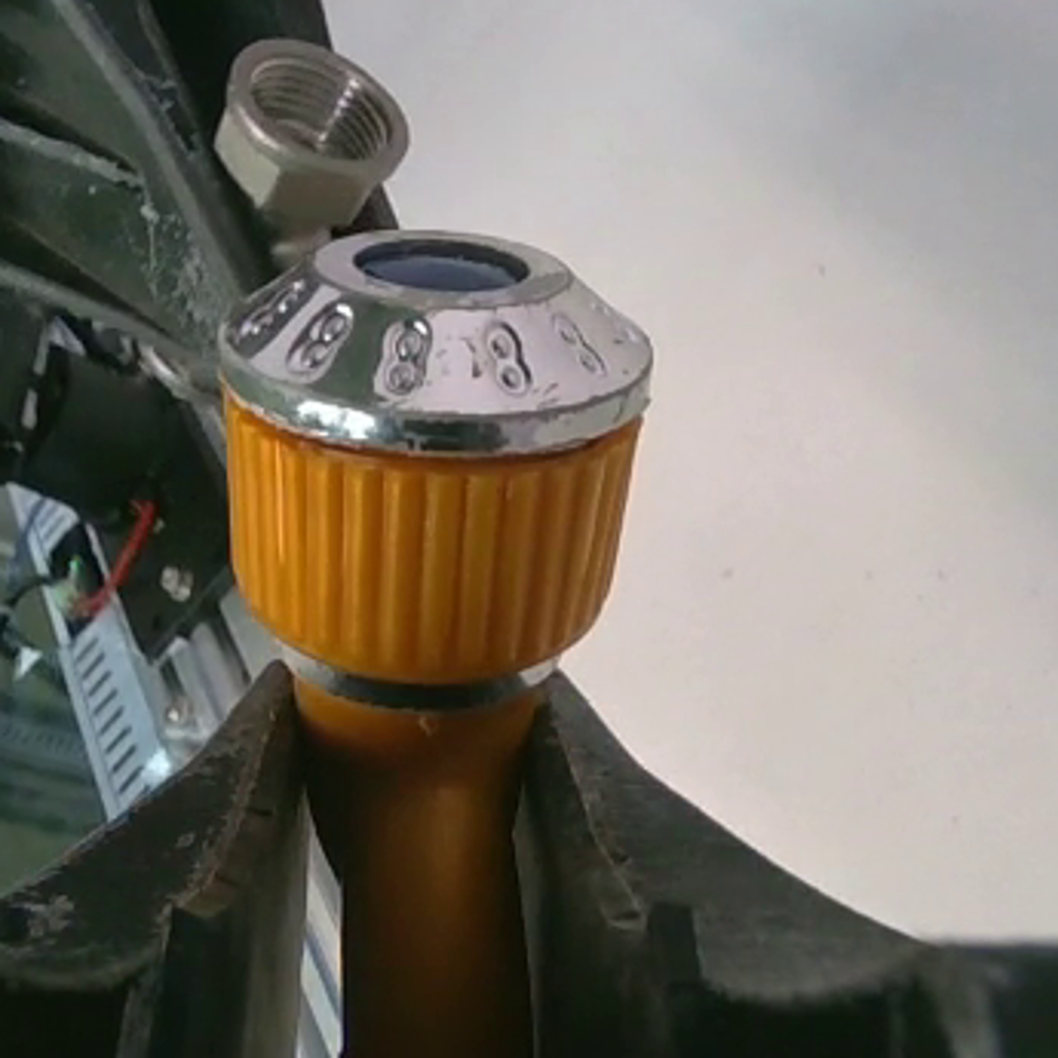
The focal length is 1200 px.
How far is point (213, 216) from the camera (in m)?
0.168
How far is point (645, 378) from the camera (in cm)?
10.5
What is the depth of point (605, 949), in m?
0.073
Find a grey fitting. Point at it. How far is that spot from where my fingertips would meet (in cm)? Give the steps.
Where the fingertips would meet: pixel (417, 684), depth ≈ 14.9 cm
Grey fitting: pixel (311, 133), depth ≈ 16.9 cm
Ahead = object depth - fingertip depth = 16.9 - 14.9 = 2.0 cm
Right of the fingertips ≈ -1.5 cm
Down from the fingertips ≈ -7.5 cm
Straight-line distance = √(ahead² + right² + down²) = √(2.0² + (-1.5)² + (-7.5)²) = 7.9 cm
